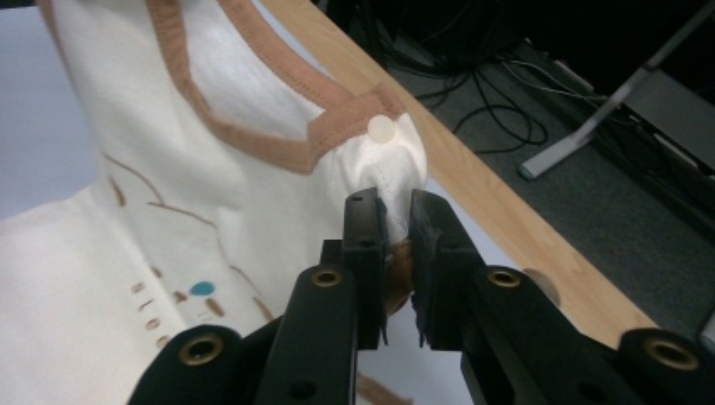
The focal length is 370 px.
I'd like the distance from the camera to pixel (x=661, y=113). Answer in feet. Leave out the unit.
4.4
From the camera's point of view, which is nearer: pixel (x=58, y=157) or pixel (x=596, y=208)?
pixel (x=58, y=157)
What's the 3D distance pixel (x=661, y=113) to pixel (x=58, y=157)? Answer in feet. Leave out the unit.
5.7
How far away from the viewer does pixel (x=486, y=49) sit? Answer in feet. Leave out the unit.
5.5
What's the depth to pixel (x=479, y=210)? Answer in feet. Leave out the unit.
1.3
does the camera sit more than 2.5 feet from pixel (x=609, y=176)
Yes.
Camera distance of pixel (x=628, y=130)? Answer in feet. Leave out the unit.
5.7
